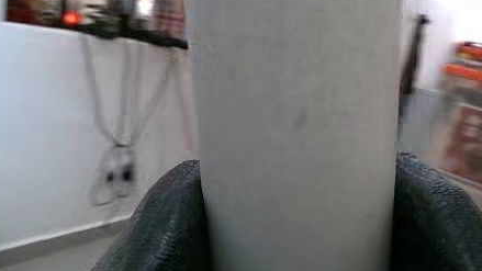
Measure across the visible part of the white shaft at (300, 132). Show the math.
Physical size ≈ 3.2 cm
Opposite edges: (200, 132), (395, 132)
Apparent size = 395 - 200 = 195 px
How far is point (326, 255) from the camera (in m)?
0.071
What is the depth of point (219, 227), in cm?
7.7
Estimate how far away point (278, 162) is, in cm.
6.8
